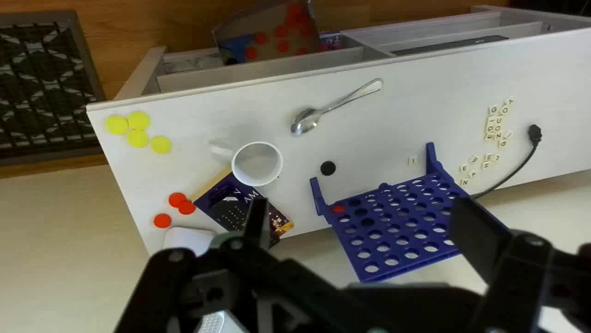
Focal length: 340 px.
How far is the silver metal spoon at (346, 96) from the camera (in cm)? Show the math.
Actual size ≈ 19.0 cm
Edges: (290, 129), (379, 78)
Apparent size = √((379 − 290)² + (129 − 78)²) = 103 px
Distance = focal length × actual size / apparent size = 340 × 19.0 / 103 = 62.7 cm
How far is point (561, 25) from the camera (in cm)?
80.6
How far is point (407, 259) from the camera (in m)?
0.540
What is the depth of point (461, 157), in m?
0.758
